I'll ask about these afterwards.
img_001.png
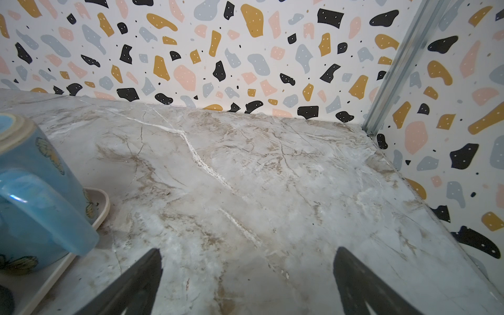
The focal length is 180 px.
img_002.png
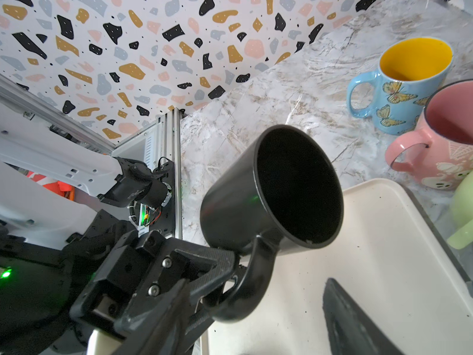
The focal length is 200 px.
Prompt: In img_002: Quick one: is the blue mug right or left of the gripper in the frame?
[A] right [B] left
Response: A

